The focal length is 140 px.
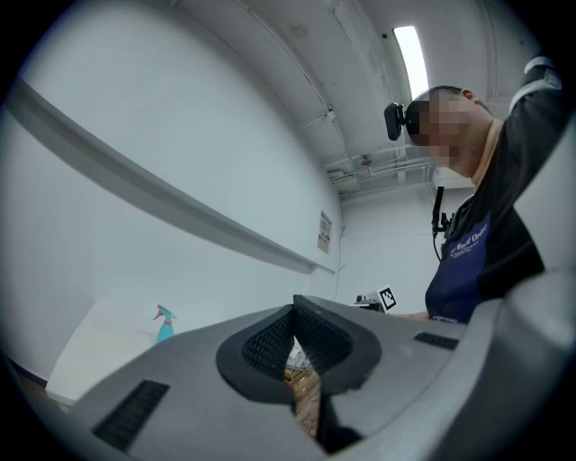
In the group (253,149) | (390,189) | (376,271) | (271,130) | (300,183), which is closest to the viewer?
(253,149)

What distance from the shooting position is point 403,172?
1850 millimetres

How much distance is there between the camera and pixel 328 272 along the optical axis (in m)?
2.02

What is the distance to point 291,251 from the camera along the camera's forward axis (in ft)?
4.14

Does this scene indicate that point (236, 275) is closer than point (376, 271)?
Yes

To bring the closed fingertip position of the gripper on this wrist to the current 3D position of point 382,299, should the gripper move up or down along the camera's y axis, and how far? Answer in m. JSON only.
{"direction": "down", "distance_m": 0.119}

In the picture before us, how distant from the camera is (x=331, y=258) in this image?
2.03 metres

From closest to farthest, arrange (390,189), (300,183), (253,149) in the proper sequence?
(253,149) → (300,183) → (390,189)

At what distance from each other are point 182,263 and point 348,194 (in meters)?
2.81

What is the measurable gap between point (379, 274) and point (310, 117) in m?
2.39

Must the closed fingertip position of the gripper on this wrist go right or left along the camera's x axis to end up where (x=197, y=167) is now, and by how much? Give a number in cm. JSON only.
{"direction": "left", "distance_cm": 50.3}

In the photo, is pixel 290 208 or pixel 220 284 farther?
pixel 290 208

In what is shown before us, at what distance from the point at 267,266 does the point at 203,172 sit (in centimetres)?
87.5

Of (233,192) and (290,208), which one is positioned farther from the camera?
(290,208)

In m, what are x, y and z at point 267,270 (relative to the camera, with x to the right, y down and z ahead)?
(-0.208, 0.368, 1.167)

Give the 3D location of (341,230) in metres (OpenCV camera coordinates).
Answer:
(0.954, 0.017, 2.486)

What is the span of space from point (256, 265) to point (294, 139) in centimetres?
144.5

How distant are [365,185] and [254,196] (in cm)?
244.5

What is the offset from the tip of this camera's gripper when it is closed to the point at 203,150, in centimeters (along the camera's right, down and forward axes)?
(-49.8, -49.4, 51.5)

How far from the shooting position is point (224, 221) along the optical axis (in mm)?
847

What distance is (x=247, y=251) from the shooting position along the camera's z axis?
1016 mm

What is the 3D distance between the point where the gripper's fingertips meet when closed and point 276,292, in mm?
1257

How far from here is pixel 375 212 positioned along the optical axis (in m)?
2.25

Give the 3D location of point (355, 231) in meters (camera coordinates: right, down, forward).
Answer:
(1.169, 0.049, 2.320)

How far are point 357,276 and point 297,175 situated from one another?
1754 millimetres

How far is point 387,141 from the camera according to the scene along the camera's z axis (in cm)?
158.6

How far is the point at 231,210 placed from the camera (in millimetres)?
766
